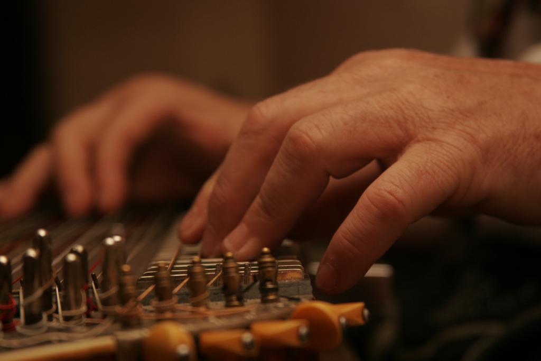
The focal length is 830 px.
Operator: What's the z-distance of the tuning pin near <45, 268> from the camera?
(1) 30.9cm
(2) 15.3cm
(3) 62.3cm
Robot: (1) 30.9cm
